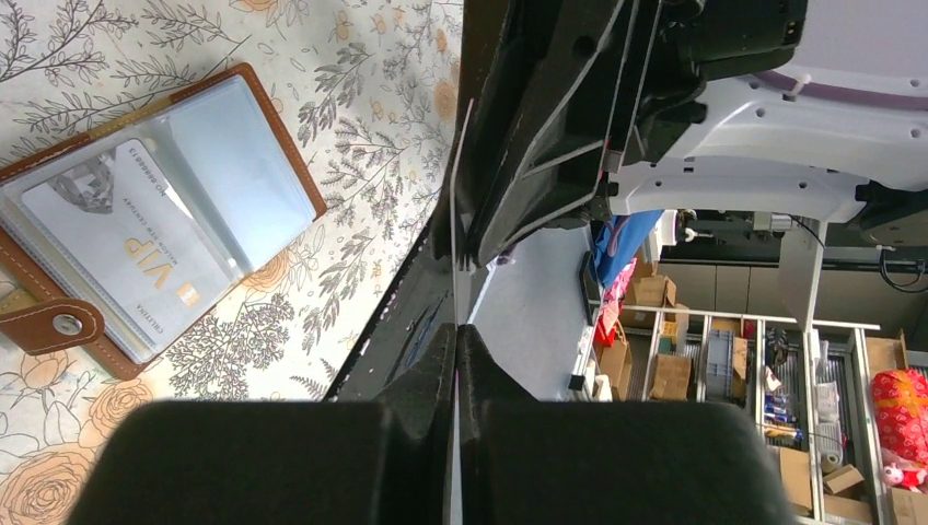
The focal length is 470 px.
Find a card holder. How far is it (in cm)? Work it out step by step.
Location: (149, 210)
Endpoints: (94, 128), (190, 324)
Size in pixels = sqrt((190 - 94)^2 + (324 - 128)^2) = 218 px
Real size ≈ 10.1 cm
Depth = focal length * real size / size in pixels = 470 * 10.1 / 218 = 21.8 cm
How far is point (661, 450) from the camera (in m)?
0.032
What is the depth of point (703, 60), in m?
0.238
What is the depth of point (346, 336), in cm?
36.0
